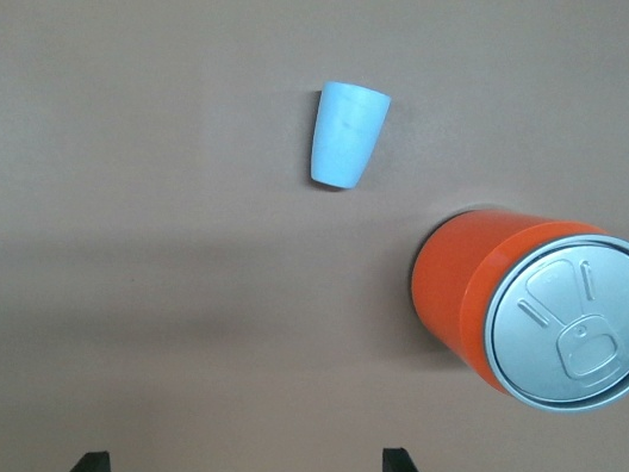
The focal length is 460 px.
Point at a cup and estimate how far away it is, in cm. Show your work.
Position in the image: (350, 110)
Edge pixels: (327, 184), (360, 86)
Size in pixels = √((360 − 327)² + (184 − 86)²) = 103 px
Actual size ≈ 11.1 cm
Depth = focal length × actual size / size in pixels = 460 × 11.1 / 103 = 49.6 cm
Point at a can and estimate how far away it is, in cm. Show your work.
Position in the image: (543, 303)
Edge pixels: (521, 400), (549, 220)
Size in pixels = √((549 − 521)² + (400 − 220)²) = 182 px
Actual size ≈ 16.6 cm
Depth = focal length × actual size / size in pixels = 460 × 16.6 / 182 = 42.0 cm
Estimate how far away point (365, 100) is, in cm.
48.9
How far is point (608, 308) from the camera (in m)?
0.401
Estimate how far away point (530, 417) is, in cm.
64.7
